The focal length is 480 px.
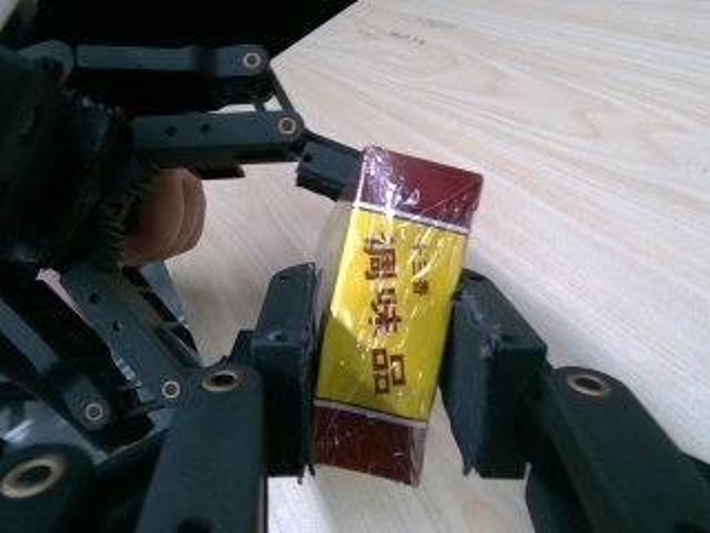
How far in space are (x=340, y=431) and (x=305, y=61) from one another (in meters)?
0.434

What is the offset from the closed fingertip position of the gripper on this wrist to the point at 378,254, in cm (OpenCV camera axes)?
(0.2, -0.9, -2.7)

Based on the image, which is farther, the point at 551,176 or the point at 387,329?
the point at 551,176

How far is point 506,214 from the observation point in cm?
24.3

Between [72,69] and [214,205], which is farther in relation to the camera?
[214,205]

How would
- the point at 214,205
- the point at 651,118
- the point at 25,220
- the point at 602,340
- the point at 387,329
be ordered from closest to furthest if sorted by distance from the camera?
1. the point at 387,329
2. the point at 25,220
3. the point at 602,340
4. the point at 651,118
5. the point at 214,205

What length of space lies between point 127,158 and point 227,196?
8.87 inches

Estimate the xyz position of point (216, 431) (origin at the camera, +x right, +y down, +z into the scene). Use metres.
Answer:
(-0.017, 0.020, 0.058)

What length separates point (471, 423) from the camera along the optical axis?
0.078 metres

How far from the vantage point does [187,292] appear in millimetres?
303

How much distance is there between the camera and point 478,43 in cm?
35.8

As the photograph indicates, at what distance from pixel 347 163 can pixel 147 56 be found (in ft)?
0.218

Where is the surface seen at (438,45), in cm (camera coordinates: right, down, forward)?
(6.5, -17.3, 38.1)

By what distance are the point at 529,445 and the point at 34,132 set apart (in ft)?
0.448

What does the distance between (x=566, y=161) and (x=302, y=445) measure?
0.739ft

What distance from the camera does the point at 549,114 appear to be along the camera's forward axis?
278 millimetres

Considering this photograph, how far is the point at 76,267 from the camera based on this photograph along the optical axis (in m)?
0.133

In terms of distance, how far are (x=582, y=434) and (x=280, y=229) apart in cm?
26.3

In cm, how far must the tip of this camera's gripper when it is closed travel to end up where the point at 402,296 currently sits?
2.7

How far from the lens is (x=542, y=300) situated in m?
0.206

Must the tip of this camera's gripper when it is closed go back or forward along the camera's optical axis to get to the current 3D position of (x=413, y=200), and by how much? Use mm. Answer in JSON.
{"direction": "back", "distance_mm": 26}

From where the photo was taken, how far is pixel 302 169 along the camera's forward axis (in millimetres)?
144

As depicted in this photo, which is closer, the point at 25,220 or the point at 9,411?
the point at 25,220

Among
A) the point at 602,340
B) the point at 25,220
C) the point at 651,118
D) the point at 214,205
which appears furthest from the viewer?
the point at 214,205

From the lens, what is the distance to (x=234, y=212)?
341 millimetres

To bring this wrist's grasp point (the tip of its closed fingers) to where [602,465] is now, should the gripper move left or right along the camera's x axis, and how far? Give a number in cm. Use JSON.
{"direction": "right", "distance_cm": 2.5}

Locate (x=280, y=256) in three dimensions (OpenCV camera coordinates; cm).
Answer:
(-4.5, -0.6, 28.9)
